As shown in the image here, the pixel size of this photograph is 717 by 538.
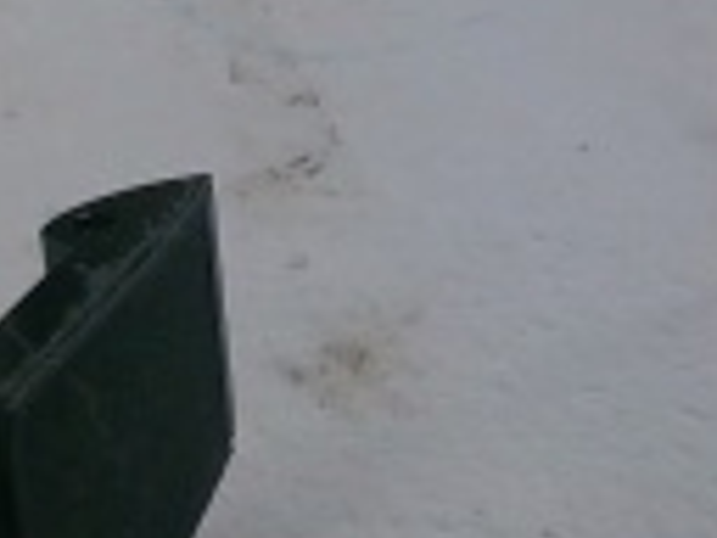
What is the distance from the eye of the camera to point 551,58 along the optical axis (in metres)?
0.202

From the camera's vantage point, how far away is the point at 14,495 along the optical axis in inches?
2.85

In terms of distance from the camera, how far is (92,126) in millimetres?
206

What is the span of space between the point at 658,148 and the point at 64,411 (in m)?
0.126

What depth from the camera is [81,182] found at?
0.197m

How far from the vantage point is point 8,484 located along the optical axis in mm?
72

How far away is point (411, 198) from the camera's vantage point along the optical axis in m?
0.183

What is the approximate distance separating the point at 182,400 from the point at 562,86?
0.392ft

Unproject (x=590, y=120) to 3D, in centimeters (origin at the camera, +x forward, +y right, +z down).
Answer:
(19.0, 3.7, -2.4)

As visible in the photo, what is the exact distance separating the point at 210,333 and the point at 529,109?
0.107 m

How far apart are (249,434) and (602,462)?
0.045 meters

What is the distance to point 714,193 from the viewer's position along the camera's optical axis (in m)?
0.175

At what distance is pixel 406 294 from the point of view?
6.69 inches

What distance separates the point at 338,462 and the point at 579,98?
7.7 centimetres

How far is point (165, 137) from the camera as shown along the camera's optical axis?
201 millimetres

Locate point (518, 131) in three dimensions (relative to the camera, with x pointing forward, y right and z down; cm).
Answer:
(19.0, 2.6, -2.2)

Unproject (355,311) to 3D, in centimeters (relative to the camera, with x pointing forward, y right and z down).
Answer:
(16.9, 0.0, 0.6)
